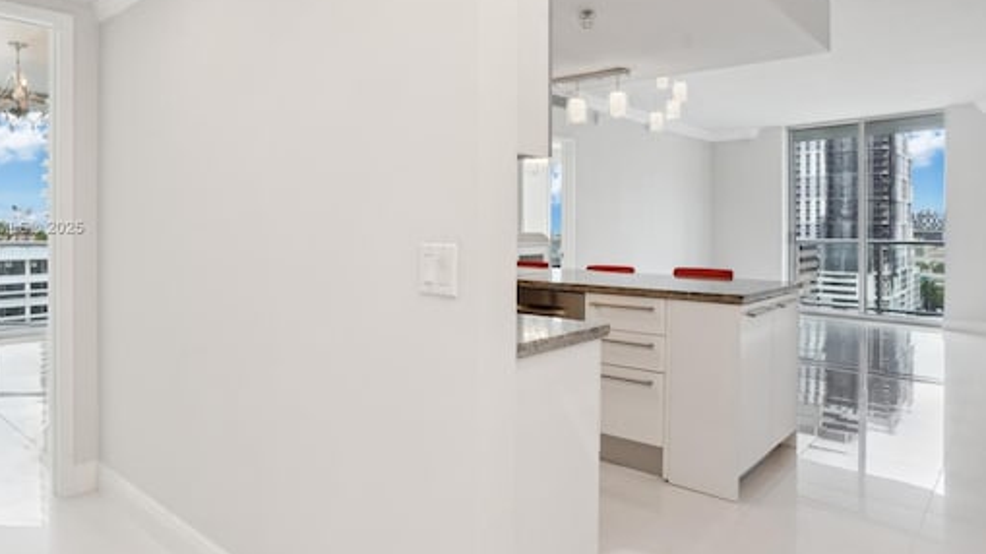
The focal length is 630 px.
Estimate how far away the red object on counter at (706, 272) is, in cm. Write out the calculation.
Edge pixels: (672, 271), (734, 275)
Actual span: about 40.0 cm
Span in the image = sqrt((734 - 672)^2 + (275 - 271)^2) = 62 px
Distance from the camera = focal length * actual span / span in the image = 630 * 40.0 / 62 = 406.5 cm
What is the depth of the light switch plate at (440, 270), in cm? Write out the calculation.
Edge pixels: (437, 242), (437, 296)
Actual span: about 13.4 cm
Span in the image = 296 - 242 = 54 px
Distance from the camera = focal length * actual span / span in the image = 630 * 13.4 / 54 = 156.3 cm
